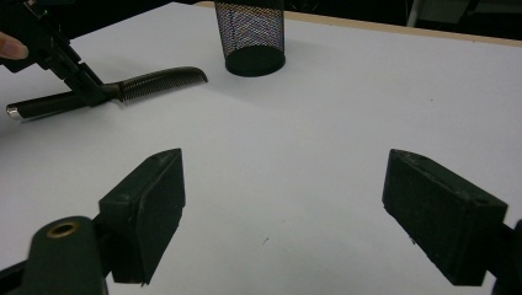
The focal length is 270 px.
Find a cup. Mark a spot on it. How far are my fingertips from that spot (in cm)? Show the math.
Where the fingertips would meet: at (281, 162), depth ≈ 11.2 cm
Cup: at (250, 20), depth ≈ 29.4 cm
Forward = object depth − fingertip depth = 29.4 − 11.2 = 18.2 cm
Right of the fingertips ≈ -2.0 cm
Down from the fingertips ≈ -14.6 cm
Total distance = √(forward² + right² + down²) = √(18.2² + (-2.0)² + (-14.6)²) = 23.4 cm
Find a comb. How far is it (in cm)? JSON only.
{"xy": [176, 78], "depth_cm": 33.2}
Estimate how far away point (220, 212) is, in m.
0.198
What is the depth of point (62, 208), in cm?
21.1
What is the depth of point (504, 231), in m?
0.063
